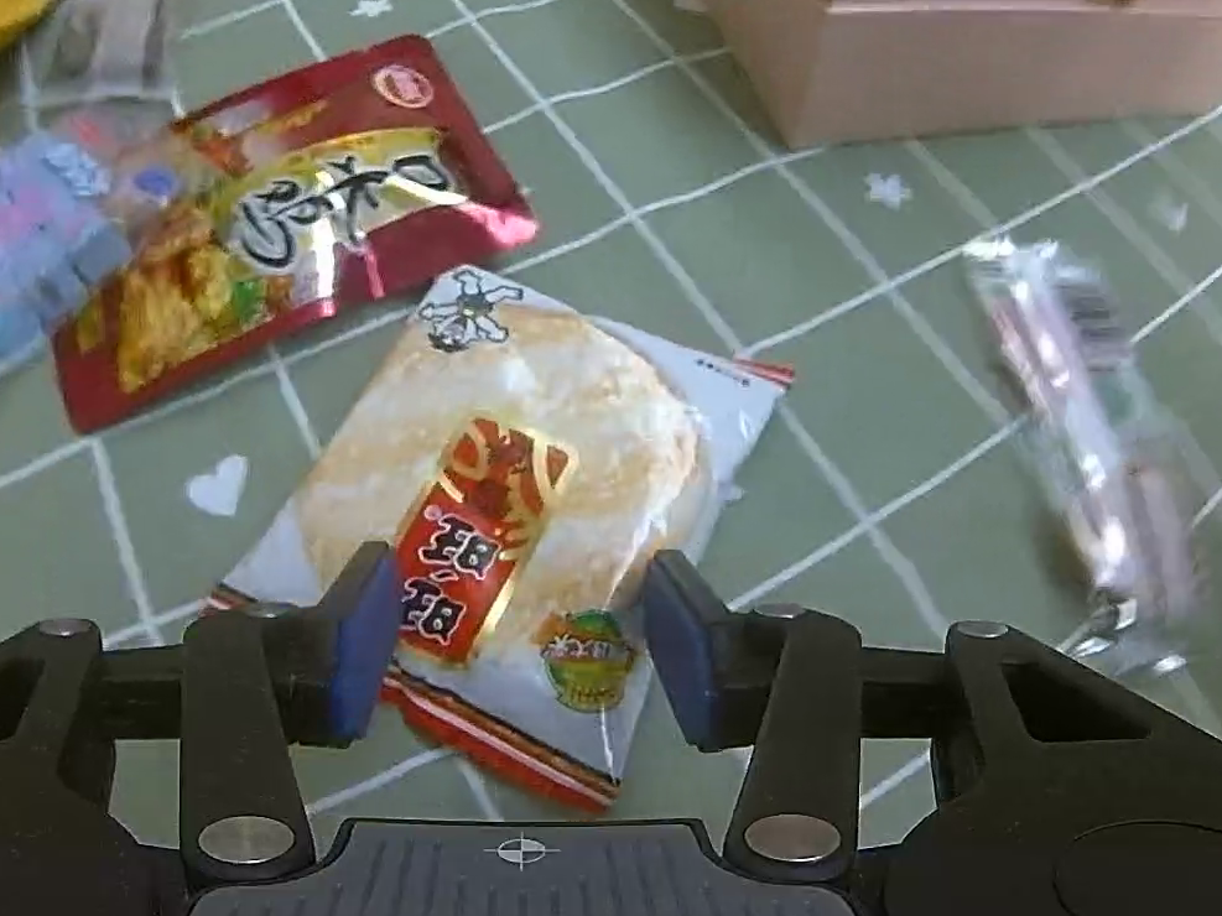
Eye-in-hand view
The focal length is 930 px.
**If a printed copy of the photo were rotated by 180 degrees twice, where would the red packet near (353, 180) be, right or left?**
Left.

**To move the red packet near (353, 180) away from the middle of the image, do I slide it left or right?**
Left.

